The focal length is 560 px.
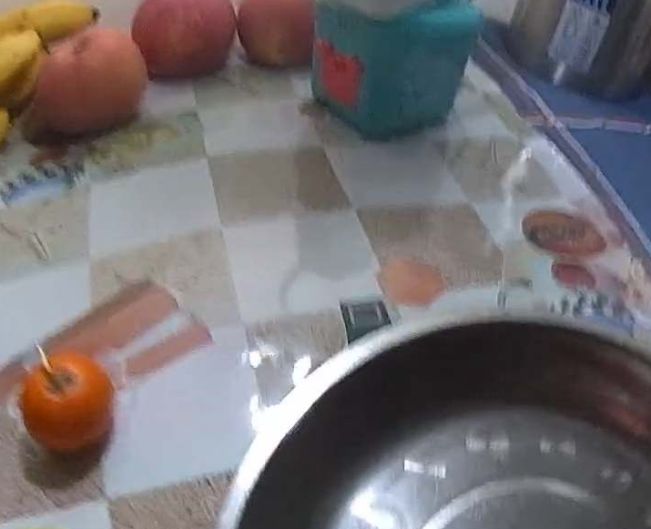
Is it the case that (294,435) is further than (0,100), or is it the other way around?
(0,100)

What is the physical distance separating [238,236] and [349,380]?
11.4cm

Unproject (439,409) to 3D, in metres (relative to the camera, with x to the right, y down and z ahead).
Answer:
(0.044, 0.056, 0.209)

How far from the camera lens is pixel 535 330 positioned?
0.702ft

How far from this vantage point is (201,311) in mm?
243

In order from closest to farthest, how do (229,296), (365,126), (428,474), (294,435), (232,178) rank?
(294,435) < (428,474) < (229,296) < (232,178) < (365,126)

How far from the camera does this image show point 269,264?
263mm

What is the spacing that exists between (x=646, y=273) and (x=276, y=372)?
0.218m

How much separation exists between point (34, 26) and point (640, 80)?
48.8 cm

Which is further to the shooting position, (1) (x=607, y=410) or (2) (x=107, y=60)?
(2) (x=107, y=60)

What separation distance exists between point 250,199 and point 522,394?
167 millimetres

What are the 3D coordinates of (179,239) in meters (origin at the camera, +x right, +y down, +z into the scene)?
(-0.071, -0.015, 0.272)

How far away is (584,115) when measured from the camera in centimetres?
40.9

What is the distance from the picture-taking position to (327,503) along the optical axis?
18.2 cm

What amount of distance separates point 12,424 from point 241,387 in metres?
0.101

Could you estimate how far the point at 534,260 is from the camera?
28.0 cm

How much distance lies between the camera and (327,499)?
18.2 cm

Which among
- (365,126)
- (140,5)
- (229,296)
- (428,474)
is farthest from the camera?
(140,5)

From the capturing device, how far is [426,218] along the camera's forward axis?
11.57 inches

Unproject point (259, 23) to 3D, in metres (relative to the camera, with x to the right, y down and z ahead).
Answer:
(-0.048, -0.176, 0.374)

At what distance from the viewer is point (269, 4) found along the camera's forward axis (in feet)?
1.206

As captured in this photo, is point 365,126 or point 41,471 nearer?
point 41,471
